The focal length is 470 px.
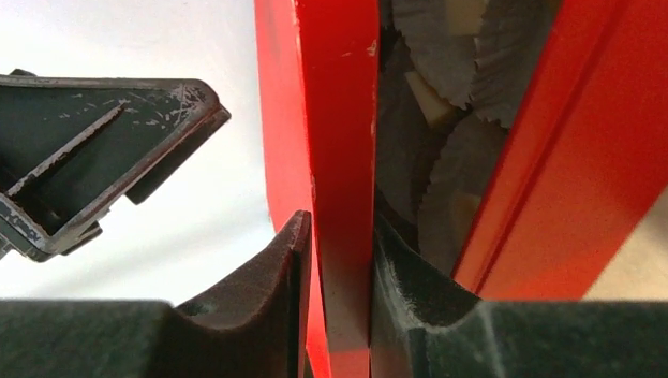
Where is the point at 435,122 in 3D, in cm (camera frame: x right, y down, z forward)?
(4.5, -2.9, 20.6)

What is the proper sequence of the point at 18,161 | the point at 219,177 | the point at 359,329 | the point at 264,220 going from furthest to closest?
the point at 264,220 → the point at 219,177 → the point at 18,161 → the point at 359,329

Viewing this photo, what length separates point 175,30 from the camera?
498 mm

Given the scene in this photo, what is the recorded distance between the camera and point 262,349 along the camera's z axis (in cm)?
7.0

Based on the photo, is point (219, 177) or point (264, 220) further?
point (264, 220)

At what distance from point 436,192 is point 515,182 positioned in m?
0.09

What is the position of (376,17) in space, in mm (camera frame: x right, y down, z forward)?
(8, -31, 84)

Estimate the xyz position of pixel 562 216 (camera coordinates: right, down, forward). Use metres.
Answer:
(0.067, 0.008, 0.136)

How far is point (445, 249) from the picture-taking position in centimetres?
20.9

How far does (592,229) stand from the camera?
0.14 m

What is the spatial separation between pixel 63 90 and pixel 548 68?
16.0cm

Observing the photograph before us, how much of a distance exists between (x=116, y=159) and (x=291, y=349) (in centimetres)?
10.7

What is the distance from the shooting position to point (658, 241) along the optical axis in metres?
0.14

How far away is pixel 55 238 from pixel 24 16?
1.297 ft

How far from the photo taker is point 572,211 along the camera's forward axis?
0.14 metres

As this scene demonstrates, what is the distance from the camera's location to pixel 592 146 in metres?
0.12

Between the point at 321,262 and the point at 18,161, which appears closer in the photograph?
the point at 321,262

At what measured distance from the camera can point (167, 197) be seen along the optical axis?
614 millimetres

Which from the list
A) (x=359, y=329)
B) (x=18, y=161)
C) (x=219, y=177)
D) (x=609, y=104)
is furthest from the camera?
(x=219, y=177)

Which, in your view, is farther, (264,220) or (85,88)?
(264,220)

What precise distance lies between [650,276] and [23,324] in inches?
6.31

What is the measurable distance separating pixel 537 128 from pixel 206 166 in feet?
1.76

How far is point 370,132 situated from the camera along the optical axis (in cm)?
9.6
